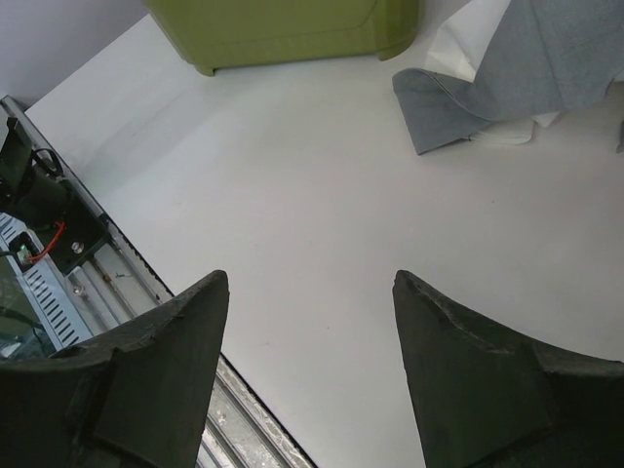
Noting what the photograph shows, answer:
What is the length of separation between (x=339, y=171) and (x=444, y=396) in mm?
359

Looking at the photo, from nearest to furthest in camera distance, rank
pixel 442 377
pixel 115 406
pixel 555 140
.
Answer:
1. pixel 115 406
2. pixel 442 377
3. pixel 555 140

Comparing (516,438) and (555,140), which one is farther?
(555,140)

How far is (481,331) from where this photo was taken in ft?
0.28

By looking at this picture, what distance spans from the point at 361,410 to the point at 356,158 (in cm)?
26.3

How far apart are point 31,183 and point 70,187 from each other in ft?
0.23

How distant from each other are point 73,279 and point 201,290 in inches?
16.51

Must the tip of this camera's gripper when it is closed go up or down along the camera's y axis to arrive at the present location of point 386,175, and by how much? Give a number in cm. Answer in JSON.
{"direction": "up", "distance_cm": 8.1}

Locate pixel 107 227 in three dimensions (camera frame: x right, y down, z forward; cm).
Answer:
(-25.9, -0.8, 47.3)

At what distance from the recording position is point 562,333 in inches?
12.45

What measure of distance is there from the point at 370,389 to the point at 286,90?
1.251 feet

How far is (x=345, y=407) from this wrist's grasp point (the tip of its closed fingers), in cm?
22.5

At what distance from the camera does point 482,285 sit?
0.35 metres

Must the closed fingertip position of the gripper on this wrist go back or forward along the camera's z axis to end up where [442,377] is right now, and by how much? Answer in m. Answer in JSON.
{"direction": "back", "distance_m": 0.056}

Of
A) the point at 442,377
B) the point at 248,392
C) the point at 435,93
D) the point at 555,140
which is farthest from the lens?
the point at 435,93

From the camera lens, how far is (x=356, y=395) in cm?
33.1

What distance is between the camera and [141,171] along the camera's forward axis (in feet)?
1.65

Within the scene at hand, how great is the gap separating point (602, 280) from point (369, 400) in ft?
0.74

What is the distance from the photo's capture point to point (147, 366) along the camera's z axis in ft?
0.25

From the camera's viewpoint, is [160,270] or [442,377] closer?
[442,377]

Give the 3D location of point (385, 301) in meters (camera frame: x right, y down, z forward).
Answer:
(0.067, 0.064, 0.360)

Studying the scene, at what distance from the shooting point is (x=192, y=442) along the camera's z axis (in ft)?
0.34

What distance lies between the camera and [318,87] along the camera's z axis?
1.627 feet

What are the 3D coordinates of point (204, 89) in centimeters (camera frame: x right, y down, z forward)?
(-15.9, -20.8, 54.5)

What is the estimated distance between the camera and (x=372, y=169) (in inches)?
16.71

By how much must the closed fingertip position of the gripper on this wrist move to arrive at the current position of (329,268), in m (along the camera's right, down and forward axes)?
(0.016, 0.018, 0.237)

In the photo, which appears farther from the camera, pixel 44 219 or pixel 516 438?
pixel 44 219
